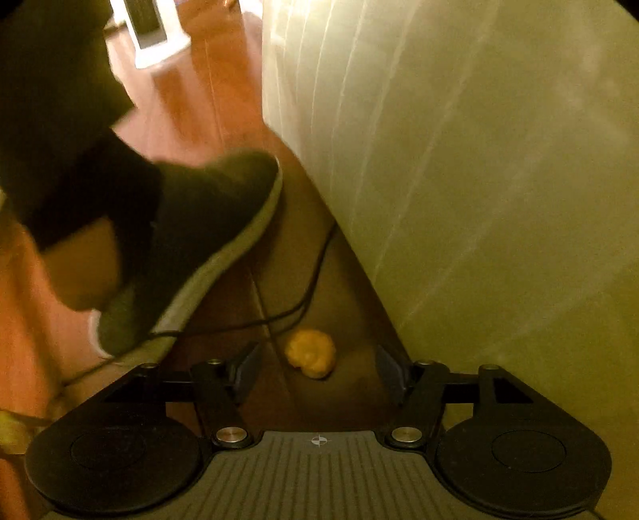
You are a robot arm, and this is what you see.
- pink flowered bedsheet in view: no
- distance from camera to the point at (285, 315) (centimetres): 21
- floor position in the image: (357, 340)
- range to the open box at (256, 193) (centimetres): not in frame
